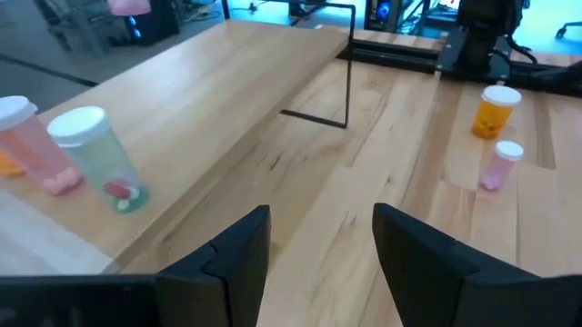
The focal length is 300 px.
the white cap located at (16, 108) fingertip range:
17.6 cm
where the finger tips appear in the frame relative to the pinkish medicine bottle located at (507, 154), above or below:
below
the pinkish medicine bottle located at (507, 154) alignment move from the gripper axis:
right by 22.7 cm, then down by 4.3 cm
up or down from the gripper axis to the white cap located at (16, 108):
up
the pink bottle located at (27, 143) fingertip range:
17.8 cm
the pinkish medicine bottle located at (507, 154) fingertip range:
31.5 cm
